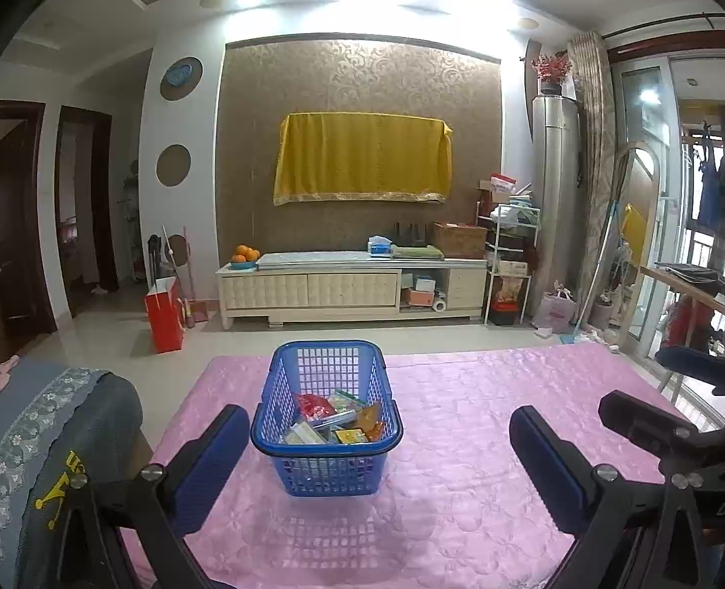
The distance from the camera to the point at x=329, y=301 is 1.87 meters.
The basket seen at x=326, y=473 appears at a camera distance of 0.32 meters.
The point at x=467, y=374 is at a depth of 0.66 meters.
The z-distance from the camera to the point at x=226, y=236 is 2.03 meters.
